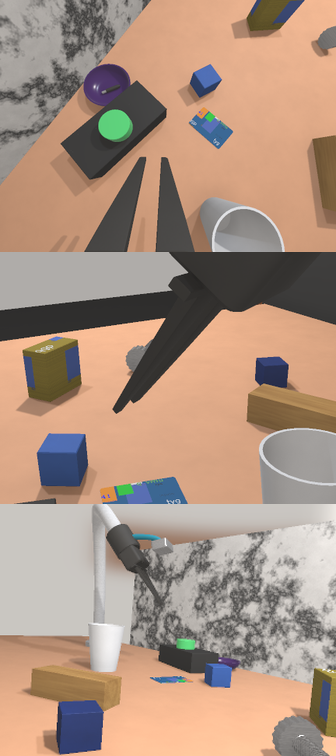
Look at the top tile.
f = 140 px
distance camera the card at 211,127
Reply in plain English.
Estimated at 0.32 metres.
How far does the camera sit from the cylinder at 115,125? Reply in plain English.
It's about 0.23 metres away.
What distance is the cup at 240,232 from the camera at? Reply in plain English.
Its depth is about 0.24 metres.
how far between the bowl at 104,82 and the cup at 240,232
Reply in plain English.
That's roughly 0.40 metres.
